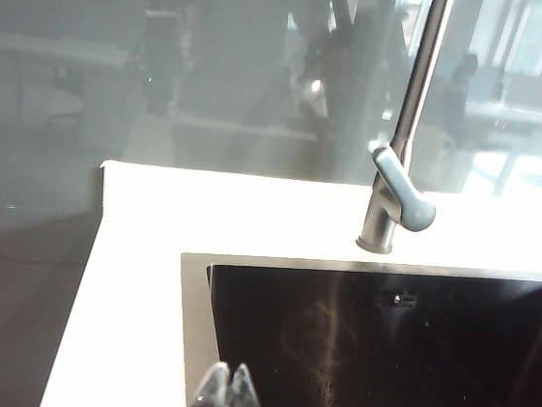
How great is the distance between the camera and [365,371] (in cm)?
51.3

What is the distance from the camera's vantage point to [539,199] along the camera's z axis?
2.236 ft

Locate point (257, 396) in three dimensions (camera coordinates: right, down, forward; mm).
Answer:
(-15, 216, 489)

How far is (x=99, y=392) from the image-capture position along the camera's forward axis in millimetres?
263

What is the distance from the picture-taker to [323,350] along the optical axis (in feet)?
1.605

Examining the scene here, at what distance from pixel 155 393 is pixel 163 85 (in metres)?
0.346

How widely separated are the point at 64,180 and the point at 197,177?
15.1cm

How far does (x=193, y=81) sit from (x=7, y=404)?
488mm

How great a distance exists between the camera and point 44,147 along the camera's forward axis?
0.493 meters

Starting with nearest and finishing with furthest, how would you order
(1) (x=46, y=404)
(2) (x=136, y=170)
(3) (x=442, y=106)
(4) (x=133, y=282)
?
(1) (x=46, y=404) → (4) (x=133, y=282) → (2) (x=136, y=170) → (3) (x=442, y=106)

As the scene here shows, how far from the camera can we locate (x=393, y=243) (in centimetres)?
56.7

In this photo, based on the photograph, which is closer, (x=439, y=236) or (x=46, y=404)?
(x=46, y=404)

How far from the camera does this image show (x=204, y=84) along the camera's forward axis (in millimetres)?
512

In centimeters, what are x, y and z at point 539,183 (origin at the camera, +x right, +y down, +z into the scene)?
(41.0, -3.1, 67.2)

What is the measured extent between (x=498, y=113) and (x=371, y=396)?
1.374 ft

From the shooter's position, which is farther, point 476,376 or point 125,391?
point 476,376

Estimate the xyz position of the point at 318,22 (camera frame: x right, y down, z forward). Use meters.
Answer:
(0.055, -0.211, 0.517)

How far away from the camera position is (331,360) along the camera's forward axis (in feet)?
1.628

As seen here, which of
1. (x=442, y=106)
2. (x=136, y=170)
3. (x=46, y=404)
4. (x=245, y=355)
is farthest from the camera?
(x=442, y=106)

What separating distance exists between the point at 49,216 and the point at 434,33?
0.471 metres

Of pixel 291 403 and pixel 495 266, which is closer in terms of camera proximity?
pixel 291 403

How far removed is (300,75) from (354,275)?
247 mm

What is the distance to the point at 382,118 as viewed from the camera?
0.574 m
